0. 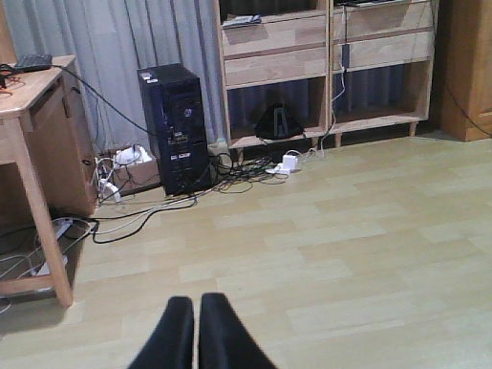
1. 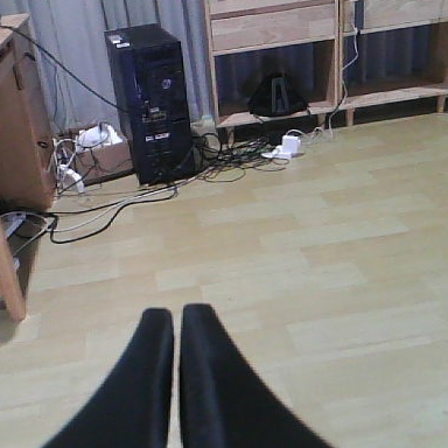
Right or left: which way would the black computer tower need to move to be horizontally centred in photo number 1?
Right
